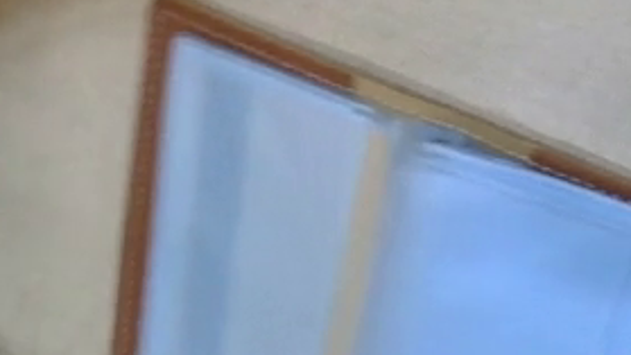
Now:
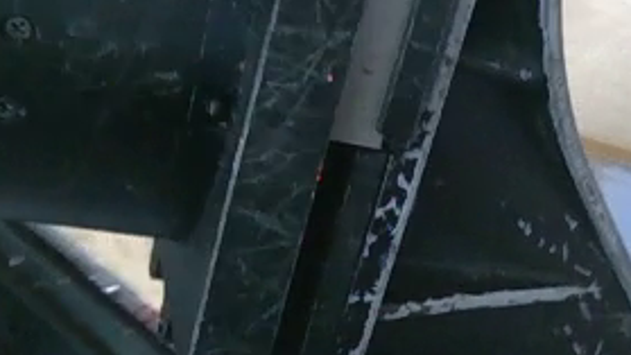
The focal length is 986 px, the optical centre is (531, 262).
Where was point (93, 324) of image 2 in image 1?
out of view
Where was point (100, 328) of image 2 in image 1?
out of view
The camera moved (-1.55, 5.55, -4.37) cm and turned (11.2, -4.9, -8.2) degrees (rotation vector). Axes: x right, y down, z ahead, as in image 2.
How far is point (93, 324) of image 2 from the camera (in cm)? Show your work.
Same point in image 1: out of view, so can't triangulate
Estimated depth ≈ 35.8 cm
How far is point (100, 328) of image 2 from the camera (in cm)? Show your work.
Same point in image 1: out of view, so can't triangulate
Estimated depth ≈ 35.6 cm
